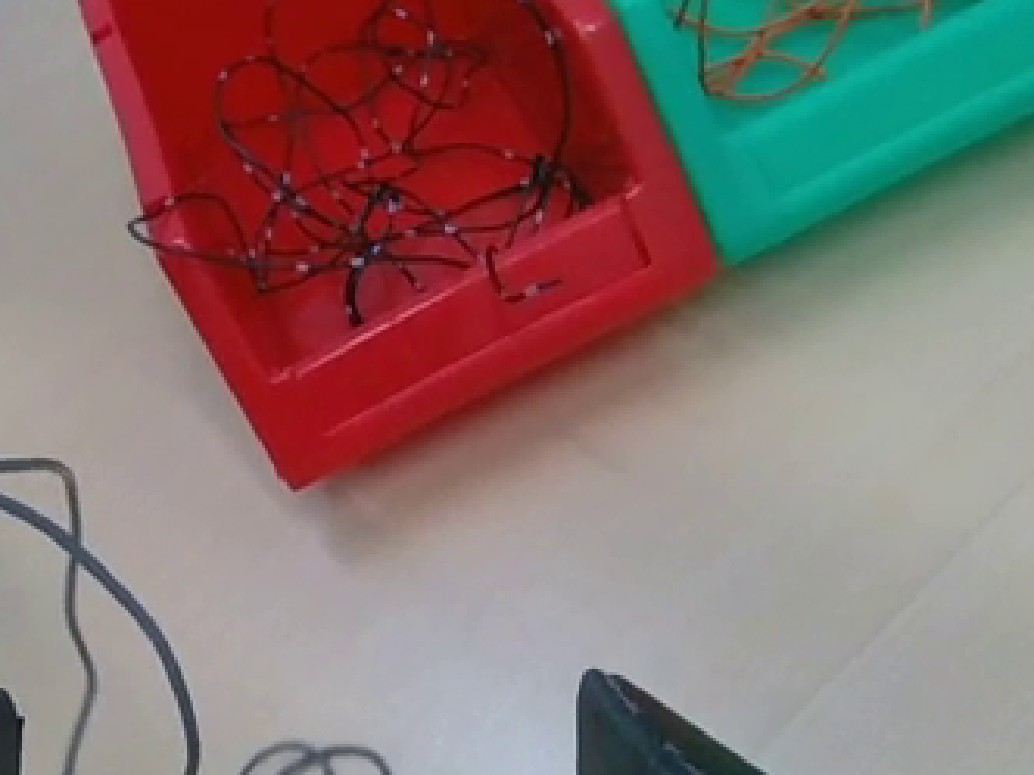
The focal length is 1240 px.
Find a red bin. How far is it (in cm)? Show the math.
Location: (493, 356)
Opposite edges: (160, 266), (611, 12)
Size in pixels = √((611 − 160)² + (266 − 12)²) = 518 px
Actual size ≈ 12.0 cm
Distance = focal length × actual size / size in pixels = 1240 × 12.0 / 518 = 28.7 cm
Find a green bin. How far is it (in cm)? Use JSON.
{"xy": [907, 116], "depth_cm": 28.7}
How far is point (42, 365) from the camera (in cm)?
41.7
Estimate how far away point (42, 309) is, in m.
0.434
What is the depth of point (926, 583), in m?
0.265
